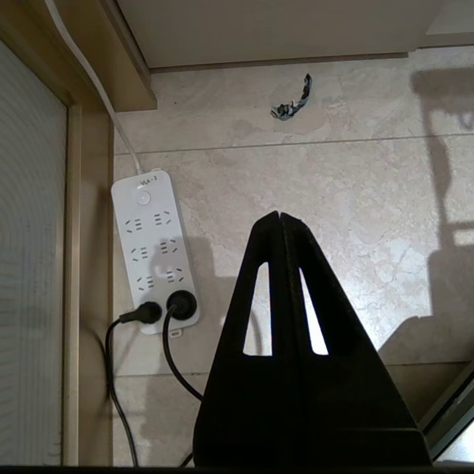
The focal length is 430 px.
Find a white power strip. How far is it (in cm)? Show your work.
Position in the image: (149, 222)
Endpoints: (138, 174), (166, 301)
Apparent size = √((166 − 138)² + (301 − 174)²) = 130 px
Real size ≈ 18.0 cm
Depth = focal length × real size / apparent size = 430 × 18.0 / 130 = 59.5 cm
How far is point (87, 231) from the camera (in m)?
0.544
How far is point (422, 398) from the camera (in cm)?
58.2
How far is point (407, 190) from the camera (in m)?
0.615
